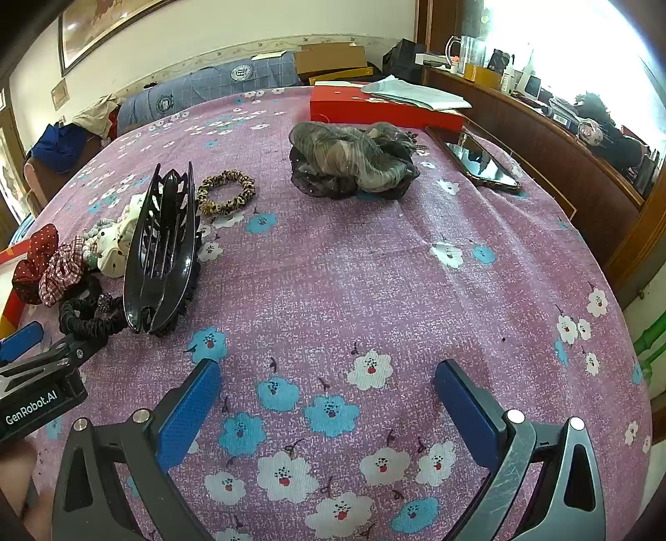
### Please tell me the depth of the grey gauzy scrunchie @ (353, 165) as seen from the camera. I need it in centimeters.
Estimated at 14 cm.

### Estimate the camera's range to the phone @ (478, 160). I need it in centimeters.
24 cm.

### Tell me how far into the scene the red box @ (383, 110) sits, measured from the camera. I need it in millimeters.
292 mm.

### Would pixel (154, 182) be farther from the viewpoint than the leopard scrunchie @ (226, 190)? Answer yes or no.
no

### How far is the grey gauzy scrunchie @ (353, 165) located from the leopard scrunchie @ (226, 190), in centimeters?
~12 cm

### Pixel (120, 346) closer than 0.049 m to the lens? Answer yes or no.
no

